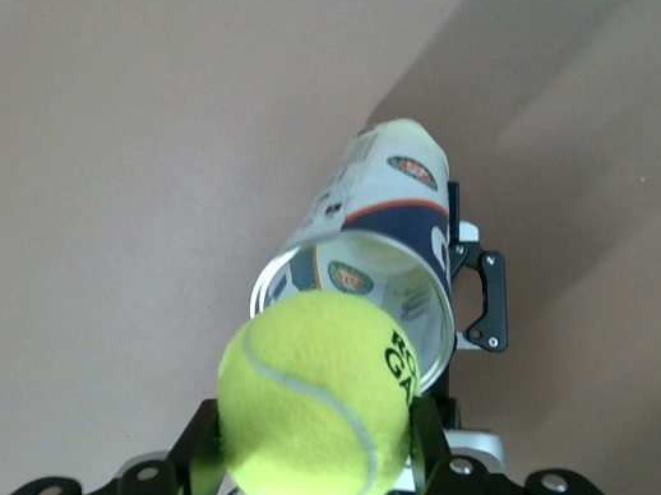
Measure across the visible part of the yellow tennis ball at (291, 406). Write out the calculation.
Actual span: about 5.3 cm
Opposite edges: (218, 406), (408, 406)
Span in pixels = 408 - 218 = 190 px
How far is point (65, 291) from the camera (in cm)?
43.6
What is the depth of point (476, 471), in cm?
11.1
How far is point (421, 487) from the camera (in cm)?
12.6
